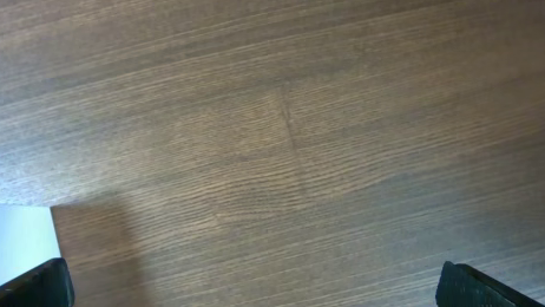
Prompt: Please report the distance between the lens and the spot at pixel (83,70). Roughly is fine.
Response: roughly 33 cm

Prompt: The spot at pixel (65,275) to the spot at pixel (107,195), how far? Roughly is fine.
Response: roughly 23 cm

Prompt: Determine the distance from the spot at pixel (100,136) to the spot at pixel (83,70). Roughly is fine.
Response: roughly 6 cm

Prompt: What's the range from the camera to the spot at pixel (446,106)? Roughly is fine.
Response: roughly 33 cm

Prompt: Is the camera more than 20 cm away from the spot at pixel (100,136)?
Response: yes

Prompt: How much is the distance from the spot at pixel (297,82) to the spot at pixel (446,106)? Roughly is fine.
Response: roughly 13 cm

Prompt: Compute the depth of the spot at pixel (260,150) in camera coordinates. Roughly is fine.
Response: roughly 32 cm

